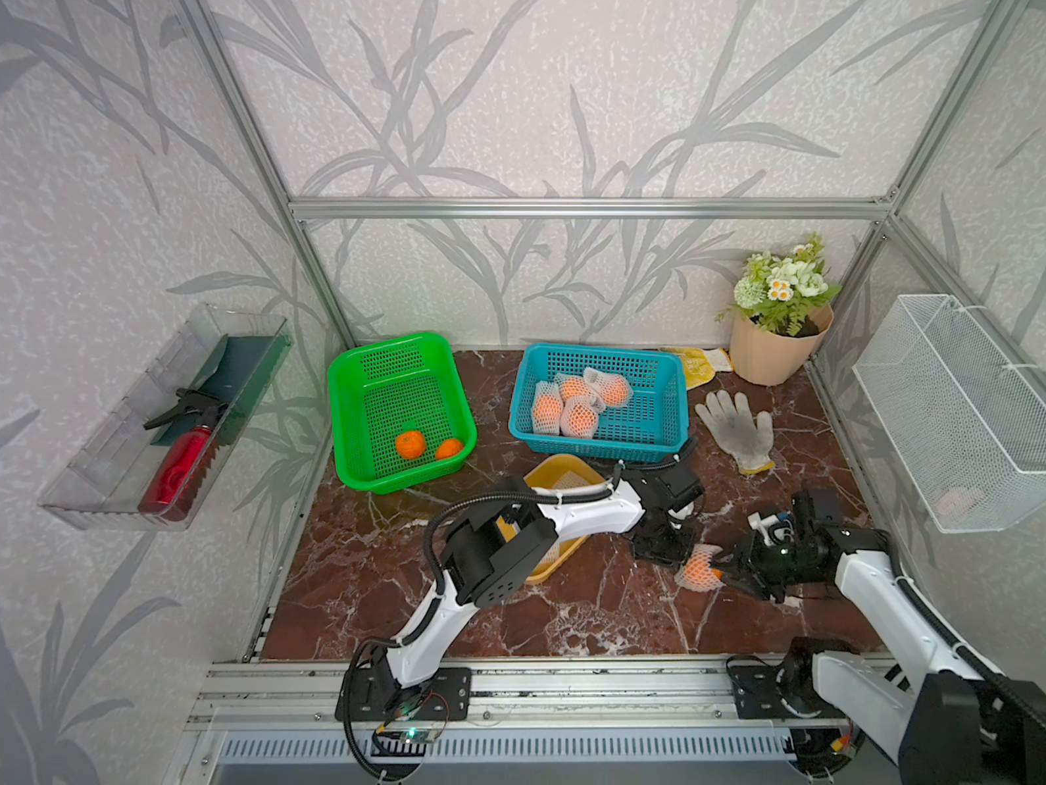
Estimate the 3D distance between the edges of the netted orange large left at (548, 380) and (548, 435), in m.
0.125
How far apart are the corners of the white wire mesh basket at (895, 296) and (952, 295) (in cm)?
9.6
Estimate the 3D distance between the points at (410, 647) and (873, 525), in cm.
86.1
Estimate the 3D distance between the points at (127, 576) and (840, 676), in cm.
92.3
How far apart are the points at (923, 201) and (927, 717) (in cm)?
87.8
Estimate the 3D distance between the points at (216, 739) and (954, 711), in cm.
92.9
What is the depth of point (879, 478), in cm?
103.7
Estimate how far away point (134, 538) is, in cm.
64.9
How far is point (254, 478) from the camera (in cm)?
89.3
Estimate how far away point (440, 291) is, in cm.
113.9
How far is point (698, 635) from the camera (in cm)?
81.1
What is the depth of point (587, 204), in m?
0.970
